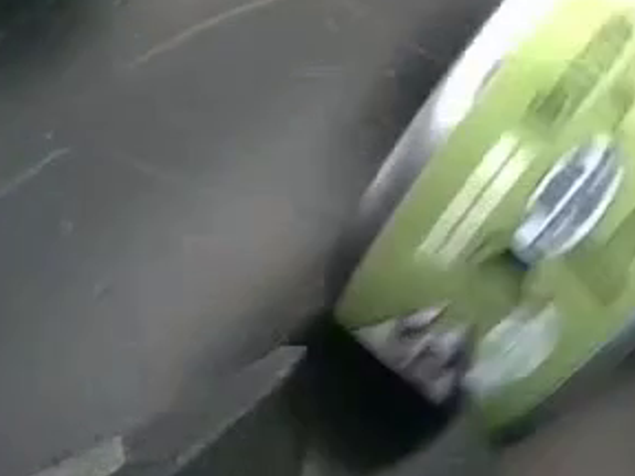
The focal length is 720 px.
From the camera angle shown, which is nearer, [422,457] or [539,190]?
[539,190]

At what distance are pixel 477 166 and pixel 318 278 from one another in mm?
48

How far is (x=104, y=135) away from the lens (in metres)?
0.13

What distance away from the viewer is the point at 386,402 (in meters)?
0.13

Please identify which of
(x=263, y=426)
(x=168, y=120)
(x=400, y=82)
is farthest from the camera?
(x=400, y=82)

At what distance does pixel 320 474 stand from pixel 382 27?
0.327 feet

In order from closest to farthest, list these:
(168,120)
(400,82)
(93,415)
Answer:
1. (93,415)
2. (168,120)
3. (400,82)

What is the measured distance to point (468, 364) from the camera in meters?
0.10

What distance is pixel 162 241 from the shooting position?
0.414 ft

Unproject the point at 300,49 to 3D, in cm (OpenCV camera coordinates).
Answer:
(-0.3, -3.9, 15.4)

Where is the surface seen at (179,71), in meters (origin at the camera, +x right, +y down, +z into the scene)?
(-0.024, -0.031, 0.141)

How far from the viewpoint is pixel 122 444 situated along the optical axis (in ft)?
0.25

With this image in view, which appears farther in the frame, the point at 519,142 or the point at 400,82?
the point at 400,82

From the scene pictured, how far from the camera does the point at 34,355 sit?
11.2cm

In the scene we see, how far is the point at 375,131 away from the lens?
5.98 inches

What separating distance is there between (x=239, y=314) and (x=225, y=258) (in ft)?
0.03

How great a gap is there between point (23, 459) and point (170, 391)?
0.02 m

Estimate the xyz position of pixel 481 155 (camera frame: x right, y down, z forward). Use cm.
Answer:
(2.2, -1.1, 9.3)

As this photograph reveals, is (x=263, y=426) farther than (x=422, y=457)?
No

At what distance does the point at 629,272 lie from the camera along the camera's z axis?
91mm

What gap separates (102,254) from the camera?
122mm

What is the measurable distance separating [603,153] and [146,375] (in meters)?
0.08
